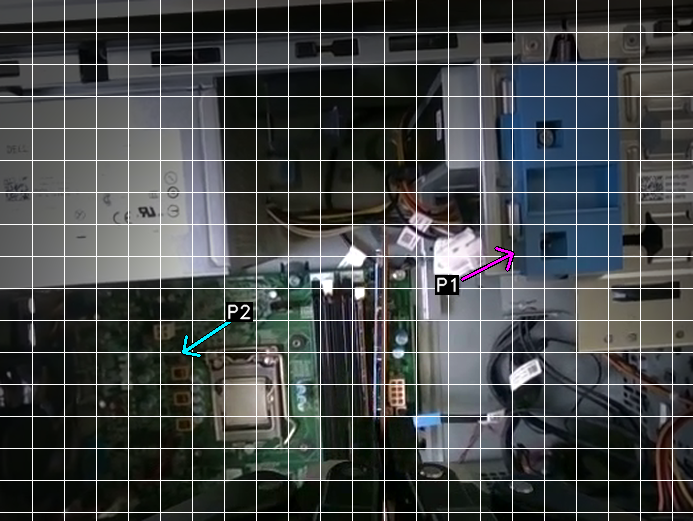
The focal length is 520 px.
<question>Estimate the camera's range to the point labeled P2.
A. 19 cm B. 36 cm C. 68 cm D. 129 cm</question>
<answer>B</answer>
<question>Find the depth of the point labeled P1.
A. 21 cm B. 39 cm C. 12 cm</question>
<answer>A</answer>
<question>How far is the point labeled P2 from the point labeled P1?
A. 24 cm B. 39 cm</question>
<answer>A</answer>
